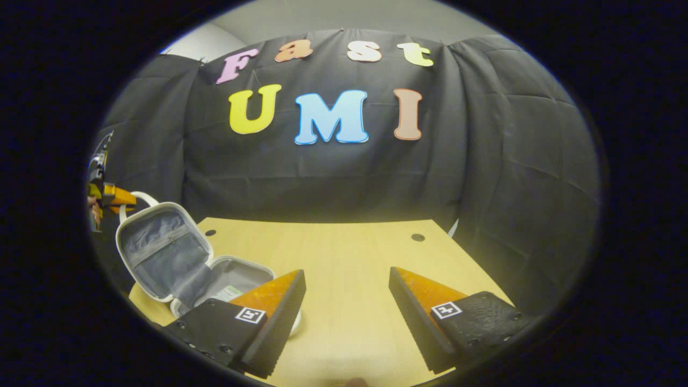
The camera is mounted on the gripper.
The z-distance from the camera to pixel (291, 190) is 76.7 cm.
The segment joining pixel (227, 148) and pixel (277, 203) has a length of 43.7 cm.
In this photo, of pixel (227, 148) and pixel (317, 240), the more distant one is pixel (227, 148).
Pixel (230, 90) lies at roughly 57.8 cm from the camera.
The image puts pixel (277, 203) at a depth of 78.8 cm.
